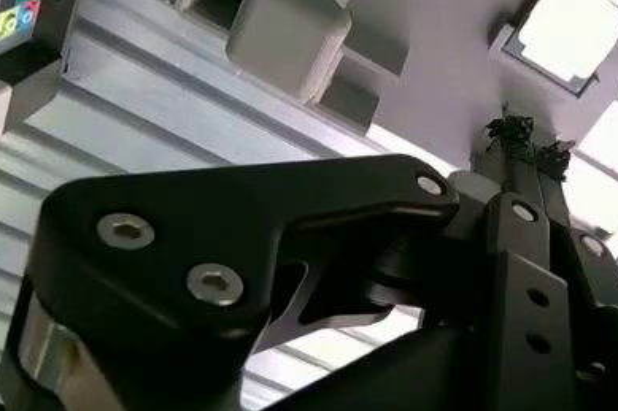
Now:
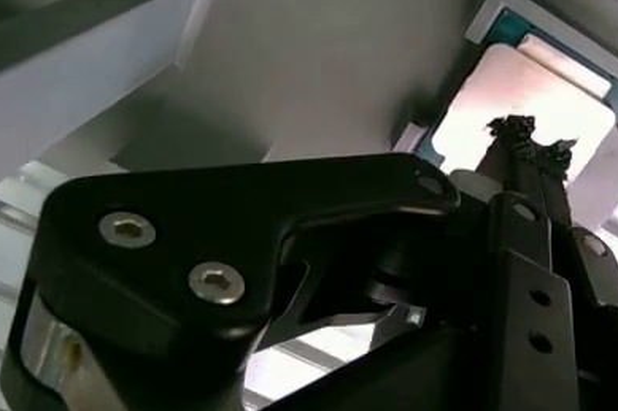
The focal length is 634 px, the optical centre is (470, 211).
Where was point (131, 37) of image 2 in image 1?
out of view
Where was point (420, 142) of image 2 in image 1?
[511, 36]
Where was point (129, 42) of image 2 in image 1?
out of view
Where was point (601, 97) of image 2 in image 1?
out of view
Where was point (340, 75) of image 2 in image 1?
out of view
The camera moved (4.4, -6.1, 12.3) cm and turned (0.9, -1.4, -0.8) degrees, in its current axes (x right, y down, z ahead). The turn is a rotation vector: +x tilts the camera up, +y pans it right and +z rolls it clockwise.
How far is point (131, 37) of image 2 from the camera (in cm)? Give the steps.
In image 1: out of view, so can't triangulate
Depth by eye: about 14.8 cm
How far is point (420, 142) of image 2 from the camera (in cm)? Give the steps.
In image 1: (511, 36)
Lens distortion: small
Corrected for the turn = (511, 36) rotated by (-0.9, 1.4, 0.8) degrees = (529, 47)
Parallax in x = 529 - 420 = 109 px
Pixels from centre = 529 - 470 = 59 px
Depth = (focal length * move right - pixels from centre * move ahead) / parallax = (634 * 4.4 - 59 * 12.3) / 109 = (2789.6 - 725.7) / 109 = 2063.9 / 109 = 18.9 cm
